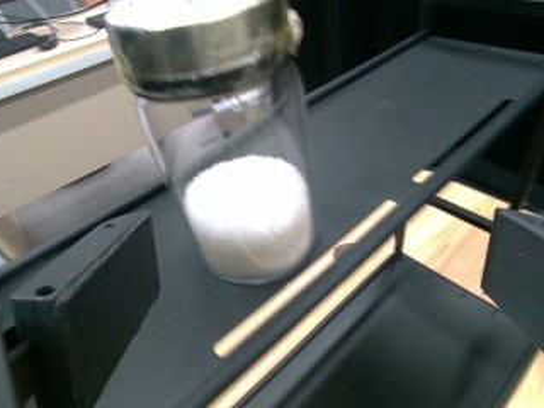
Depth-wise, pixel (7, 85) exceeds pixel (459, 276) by 41.1 inches.
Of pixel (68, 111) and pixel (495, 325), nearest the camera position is pixel (495, 325).
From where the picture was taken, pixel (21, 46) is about 68.6 inches away.
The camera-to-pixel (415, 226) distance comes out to 21.7 inches.
